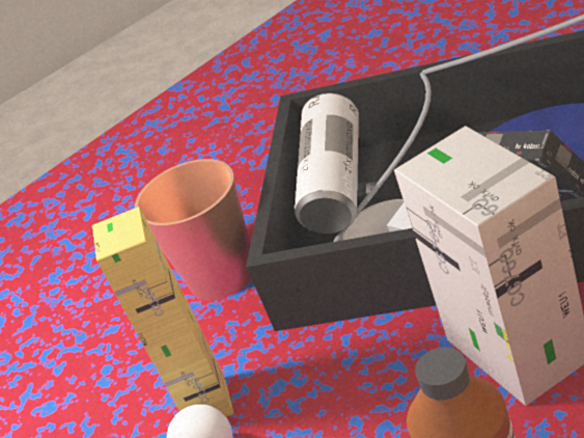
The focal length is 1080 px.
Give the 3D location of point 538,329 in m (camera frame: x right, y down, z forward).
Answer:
(0.171, 0.077, 0.745)

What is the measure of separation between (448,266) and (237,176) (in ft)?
1.36

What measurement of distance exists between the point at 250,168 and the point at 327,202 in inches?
9.29

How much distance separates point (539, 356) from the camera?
0.76 m

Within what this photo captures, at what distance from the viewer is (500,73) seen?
40.34 inches

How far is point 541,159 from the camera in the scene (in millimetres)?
844

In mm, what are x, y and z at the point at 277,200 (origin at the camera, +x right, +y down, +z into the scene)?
(-13, -16, 958)

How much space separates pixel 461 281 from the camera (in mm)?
753

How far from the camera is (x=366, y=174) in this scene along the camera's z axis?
3.460 ft

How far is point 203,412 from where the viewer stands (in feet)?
2.64

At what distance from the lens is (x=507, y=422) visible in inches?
25.62

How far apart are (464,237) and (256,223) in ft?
0.85

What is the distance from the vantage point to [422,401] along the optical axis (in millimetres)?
646
